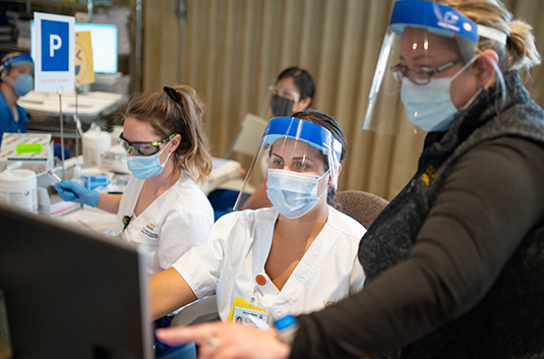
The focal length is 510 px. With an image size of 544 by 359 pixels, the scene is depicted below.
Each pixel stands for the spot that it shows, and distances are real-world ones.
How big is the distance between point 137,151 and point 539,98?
9.43 feet

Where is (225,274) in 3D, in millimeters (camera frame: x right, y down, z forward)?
(-130, 262, 1418)

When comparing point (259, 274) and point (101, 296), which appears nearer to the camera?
point (101, 296)

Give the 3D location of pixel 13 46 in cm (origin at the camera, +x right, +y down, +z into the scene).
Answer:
(-213, -110, 426)

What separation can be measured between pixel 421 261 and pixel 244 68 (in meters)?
3.74

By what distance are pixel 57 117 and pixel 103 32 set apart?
75 cm

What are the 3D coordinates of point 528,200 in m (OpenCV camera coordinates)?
(0.35, 0.03, 0.70)

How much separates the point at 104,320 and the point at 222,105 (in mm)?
3831

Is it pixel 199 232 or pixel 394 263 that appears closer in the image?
pixel 394 263

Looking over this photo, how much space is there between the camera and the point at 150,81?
182 inches

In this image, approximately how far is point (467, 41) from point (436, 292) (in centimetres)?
44

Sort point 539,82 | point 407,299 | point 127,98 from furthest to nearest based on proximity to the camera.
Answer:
point 127,98, point 539,82, point 407,299

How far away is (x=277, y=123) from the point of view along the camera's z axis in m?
1.39

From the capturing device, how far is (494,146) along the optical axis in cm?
75

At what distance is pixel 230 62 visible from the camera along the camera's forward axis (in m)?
4.29

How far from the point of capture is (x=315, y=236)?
4.76ft

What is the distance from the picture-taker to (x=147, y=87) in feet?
15.2

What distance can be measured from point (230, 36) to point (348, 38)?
3.29ft

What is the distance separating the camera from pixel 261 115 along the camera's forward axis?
412 centimetres

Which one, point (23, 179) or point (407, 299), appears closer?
point (407, 299)

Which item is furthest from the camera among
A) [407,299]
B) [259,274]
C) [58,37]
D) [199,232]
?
[58,37]

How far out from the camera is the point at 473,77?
0.87 m

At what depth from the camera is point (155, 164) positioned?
188 centimetres
